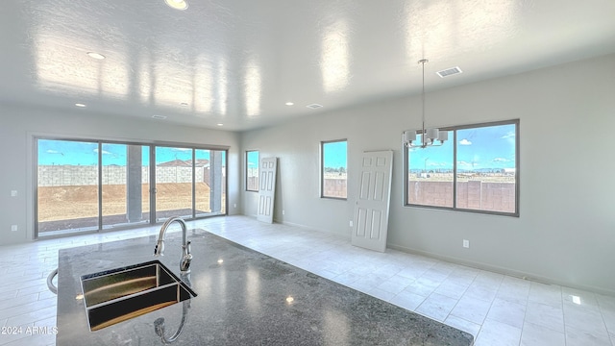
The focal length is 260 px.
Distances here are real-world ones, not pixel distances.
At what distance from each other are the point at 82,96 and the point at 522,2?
616 centimetres

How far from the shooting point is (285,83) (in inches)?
156

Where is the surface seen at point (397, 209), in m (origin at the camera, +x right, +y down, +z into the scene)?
(1.66, 0.67, 4.81)

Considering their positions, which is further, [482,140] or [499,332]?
[482,140]

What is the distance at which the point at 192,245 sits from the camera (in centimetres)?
208

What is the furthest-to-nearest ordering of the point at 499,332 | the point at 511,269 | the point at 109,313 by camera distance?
the point at 511,269
the point at 499,332
the point at 109,313

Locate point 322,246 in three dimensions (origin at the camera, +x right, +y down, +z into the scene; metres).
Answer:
(0.29, 1.42, 5.04)

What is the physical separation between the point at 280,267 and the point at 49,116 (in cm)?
673

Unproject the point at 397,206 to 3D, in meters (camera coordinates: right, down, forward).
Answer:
(1.66, 0.61, 4.81)

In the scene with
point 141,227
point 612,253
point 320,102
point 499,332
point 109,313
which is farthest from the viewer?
point 141,227

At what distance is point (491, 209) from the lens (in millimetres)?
3896

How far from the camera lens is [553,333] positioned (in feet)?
7.82

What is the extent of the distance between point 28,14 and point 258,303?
120 inches

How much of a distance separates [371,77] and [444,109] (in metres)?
1.47

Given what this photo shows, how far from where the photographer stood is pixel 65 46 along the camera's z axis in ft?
9.07

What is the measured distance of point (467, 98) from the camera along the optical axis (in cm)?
402

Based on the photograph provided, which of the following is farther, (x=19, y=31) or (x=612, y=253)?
(x=612, y=253)

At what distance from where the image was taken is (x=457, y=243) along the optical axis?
411cm

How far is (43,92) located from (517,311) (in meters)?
7.33

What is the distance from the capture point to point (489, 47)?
283 cm

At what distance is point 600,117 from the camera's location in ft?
10.1

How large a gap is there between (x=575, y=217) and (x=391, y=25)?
3302 mm
